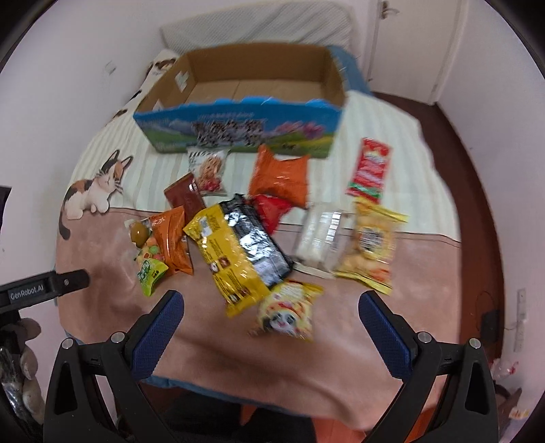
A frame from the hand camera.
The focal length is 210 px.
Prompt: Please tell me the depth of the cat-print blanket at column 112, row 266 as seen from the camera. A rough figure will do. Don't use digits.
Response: thirty-three centimetres

